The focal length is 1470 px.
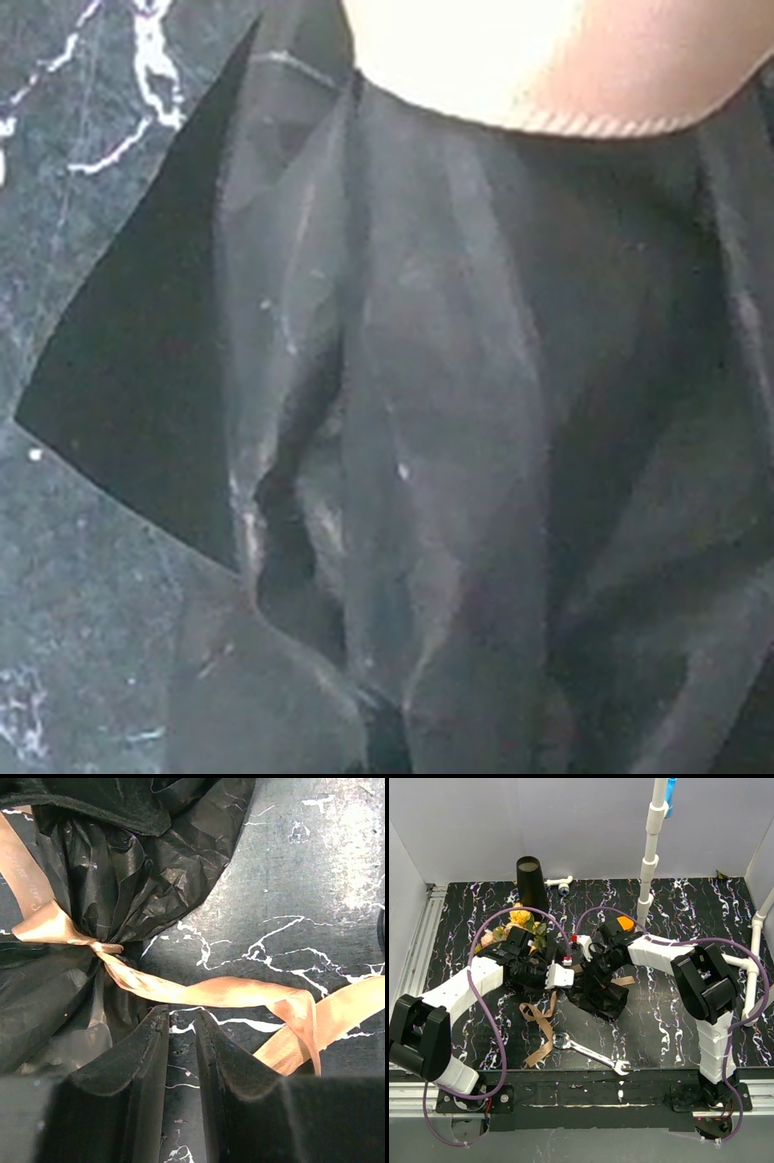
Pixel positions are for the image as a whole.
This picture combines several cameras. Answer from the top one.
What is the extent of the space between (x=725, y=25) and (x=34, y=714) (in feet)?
0.458

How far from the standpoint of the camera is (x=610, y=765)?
0.083 metres

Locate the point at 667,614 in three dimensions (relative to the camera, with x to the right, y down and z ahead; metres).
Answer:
(0.018, 0.014, 0.089)

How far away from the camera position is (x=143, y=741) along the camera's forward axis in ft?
0.613

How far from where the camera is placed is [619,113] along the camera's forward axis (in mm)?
91

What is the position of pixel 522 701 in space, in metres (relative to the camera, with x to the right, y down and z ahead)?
(0.008, 0.018, 0.083)

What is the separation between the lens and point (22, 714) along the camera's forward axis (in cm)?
19.8

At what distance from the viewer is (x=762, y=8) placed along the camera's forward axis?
98 millimetres

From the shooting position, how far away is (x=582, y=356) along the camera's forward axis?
0.088m

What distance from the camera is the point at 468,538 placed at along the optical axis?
0.282ft

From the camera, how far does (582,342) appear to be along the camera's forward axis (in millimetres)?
88
